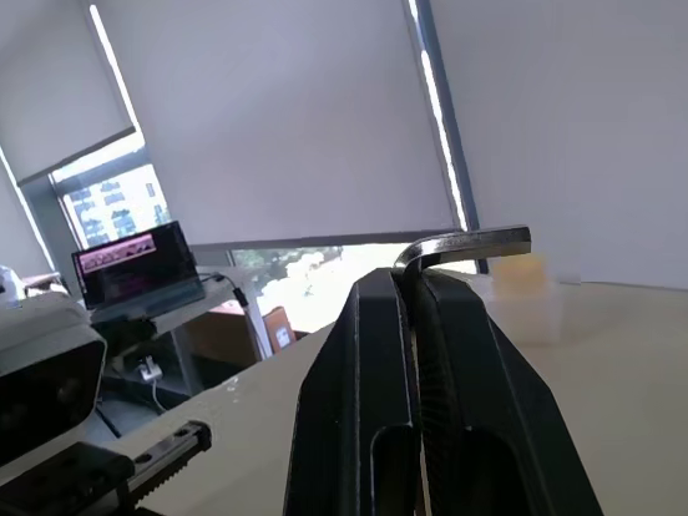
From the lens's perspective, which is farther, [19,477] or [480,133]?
[480,133]

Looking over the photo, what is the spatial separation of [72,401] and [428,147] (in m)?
0.977

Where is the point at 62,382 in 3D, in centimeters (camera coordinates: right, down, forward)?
(-9.4, 4.1, 16.1)

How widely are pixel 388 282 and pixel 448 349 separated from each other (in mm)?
21

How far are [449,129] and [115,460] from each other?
88.7 centimetres

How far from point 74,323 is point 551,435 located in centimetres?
15.4

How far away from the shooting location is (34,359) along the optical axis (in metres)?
0.148

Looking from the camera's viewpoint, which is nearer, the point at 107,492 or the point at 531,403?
the point at 531,403

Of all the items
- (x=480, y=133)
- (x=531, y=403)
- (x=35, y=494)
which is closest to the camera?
(x=531, y=403)

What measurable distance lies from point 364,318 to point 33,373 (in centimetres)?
12.6

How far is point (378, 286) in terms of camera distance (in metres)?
0.086

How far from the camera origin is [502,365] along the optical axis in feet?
0.222

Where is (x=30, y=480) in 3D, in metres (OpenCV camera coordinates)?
(-0.107, 0.076, 0.163)

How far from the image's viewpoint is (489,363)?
0.068m

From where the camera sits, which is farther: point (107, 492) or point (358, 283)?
point (107, 492)

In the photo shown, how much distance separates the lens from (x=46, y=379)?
155 mm

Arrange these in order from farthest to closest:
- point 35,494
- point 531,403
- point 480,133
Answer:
point 480,133 → point 35,494 → point 531,403

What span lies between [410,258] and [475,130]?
886 millimetres

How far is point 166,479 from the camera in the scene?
0.199 m

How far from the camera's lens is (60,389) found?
0.161 metres

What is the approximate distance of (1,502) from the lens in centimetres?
15.5

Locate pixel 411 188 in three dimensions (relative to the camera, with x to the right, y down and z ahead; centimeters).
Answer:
(15.4, -15.7, 112.8)

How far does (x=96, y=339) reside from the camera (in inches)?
6.55
